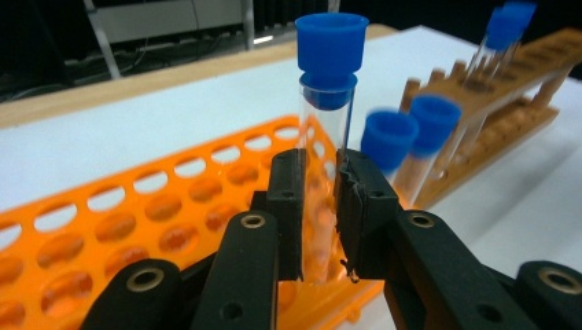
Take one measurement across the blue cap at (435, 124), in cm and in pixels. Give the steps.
Real size ≈ 2.0 cm
Edge pixels: (435, 95), (435, 151)
Apparent size = 151 - 95 = 56 px
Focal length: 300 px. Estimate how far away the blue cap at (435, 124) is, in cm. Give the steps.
Depth = focal length * real size / apparent size = 300 * 2.0 / 56 = 10.7 cm
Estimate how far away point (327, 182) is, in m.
0.08
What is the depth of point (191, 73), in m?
0.41
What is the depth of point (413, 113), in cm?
10.0
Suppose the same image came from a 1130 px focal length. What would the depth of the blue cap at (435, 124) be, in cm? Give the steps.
Depth = focal length * real size / apparent size = 1130 * 2.0 / 56 = 40.4 cm
